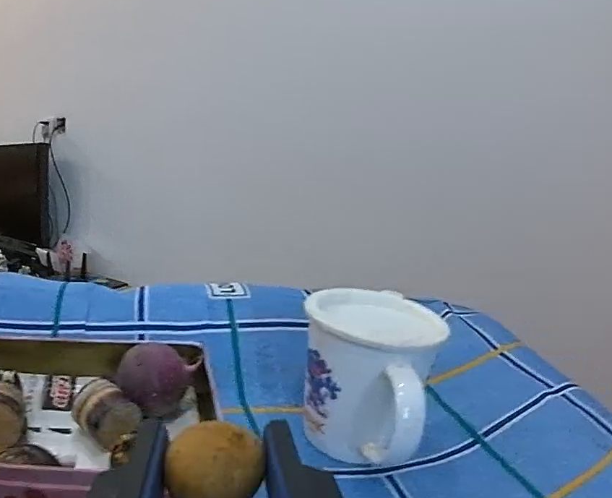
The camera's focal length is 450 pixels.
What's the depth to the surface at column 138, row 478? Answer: 80 mm.
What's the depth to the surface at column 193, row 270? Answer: 1481 mm.
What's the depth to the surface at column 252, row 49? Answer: 1292 mm.
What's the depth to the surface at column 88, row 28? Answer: 1533 mm.
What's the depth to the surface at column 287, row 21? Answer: 1234 mm.
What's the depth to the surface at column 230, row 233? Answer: 1406 mm.
